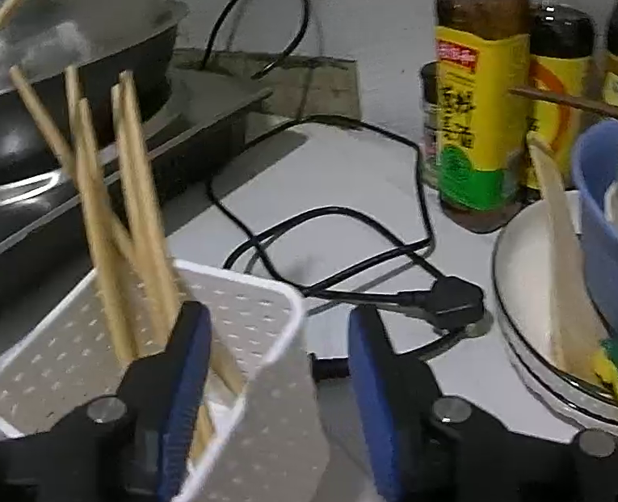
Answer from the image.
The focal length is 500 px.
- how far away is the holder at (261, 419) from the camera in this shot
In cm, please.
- about 15.6 cm
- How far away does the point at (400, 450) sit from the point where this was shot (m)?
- about 0.077 m
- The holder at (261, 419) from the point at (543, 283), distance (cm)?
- about 20.5 cm
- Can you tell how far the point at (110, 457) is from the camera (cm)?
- about 7.3 cm
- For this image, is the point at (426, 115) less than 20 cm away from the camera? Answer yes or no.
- no
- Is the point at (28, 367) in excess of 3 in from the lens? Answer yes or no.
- yes
